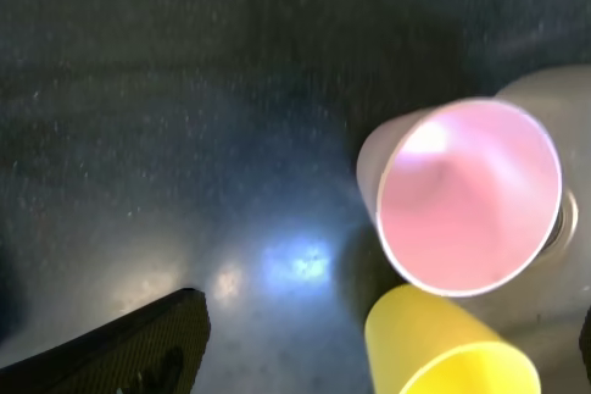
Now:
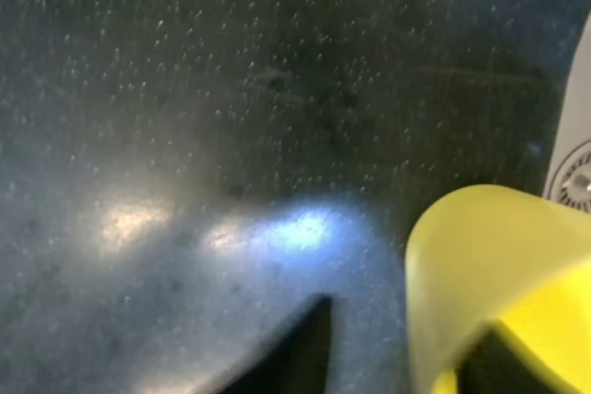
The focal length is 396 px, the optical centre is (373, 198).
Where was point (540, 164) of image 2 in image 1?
hidden
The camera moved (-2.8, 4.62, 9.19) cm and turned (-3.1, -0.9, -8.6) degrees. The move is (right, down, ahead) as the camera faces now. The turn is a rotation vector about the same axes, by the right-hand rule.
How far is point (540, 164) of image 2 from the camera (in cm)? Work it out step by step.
Match in image 1: hidden, so can't triangulate
Estimated depth ≈ 15.4 cm
